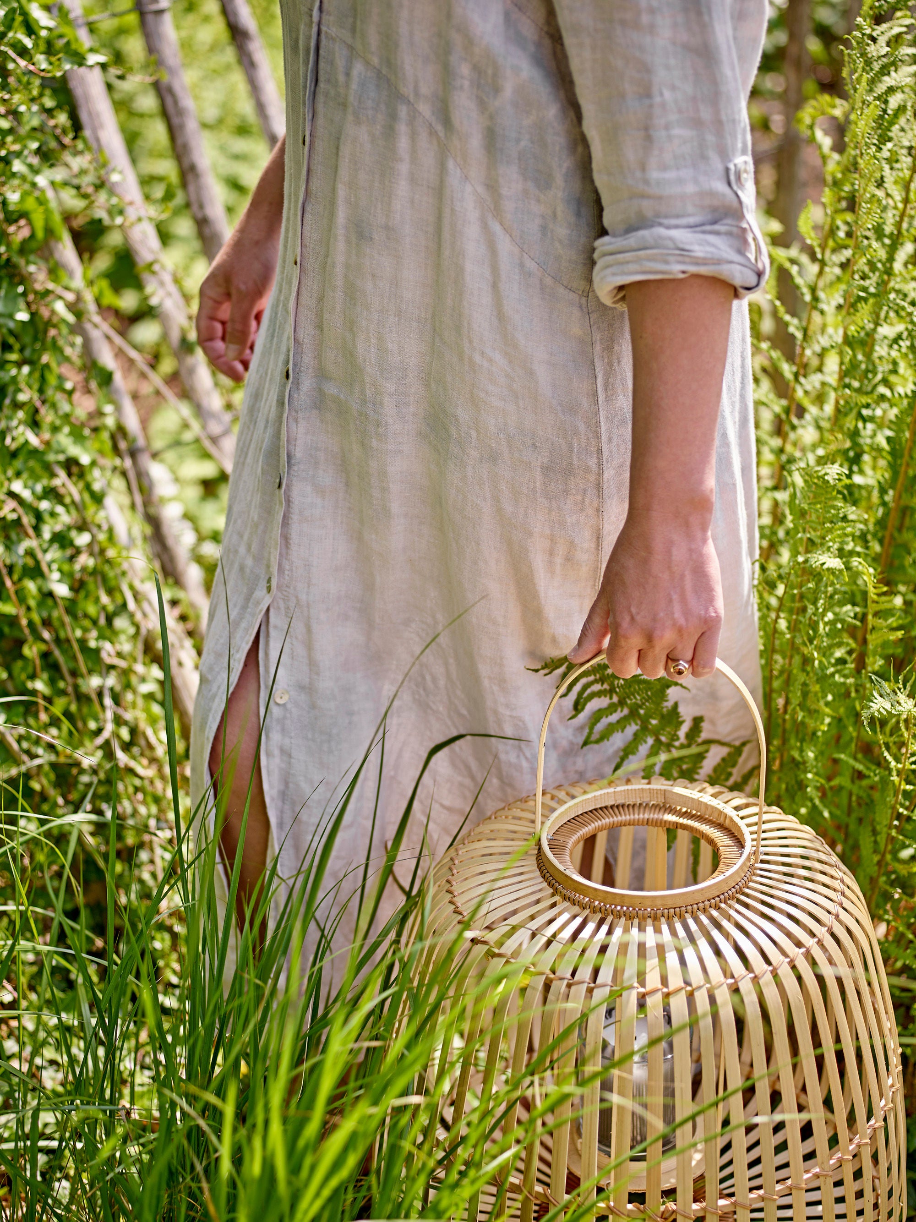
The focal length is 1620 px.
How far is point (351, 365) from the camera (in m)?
1.395
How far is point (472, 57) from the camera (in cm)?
125.6
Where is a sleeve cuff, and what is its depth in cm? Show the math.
Position in the image: (688, 248)
Endpoints: (592, 275), (759, 229)
Span in the image = sqrt((759 - 592)**2 + (275 - 229)**2) = 173 px
Physical span ~ 12.7 cm
Depth = focal length * physical span / span in the image = 1620 * 12.7 / 173 = 118.9 cm
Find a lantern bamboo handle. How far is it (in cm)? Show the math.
Position in the image: (721, 670)
Endpoints: (542, 733), (765, 748)
Span in the image = sqrt((765 - 542)**2 + (748 - 733)**2) = 224 px
Physical span ~ 17.8 cm
Depth = focal length * physical span / span in the image = 1620 * 17.8 / 224 = 128.7 cm
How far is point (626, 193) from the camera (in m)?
1.202
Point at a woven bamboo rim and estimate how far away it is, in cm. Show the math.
Position in the image: (647, 815)
Endpoints: (540, 835), (762, 827)
Span in the image = sqrt((762 - 540)**2 + (835 - 827)**2) = 222 px
Physical span ~ 18.2 cm
Depth = focal length * physical span / span in the image = 1620 * 18.2 / 222 = 132.8 cm
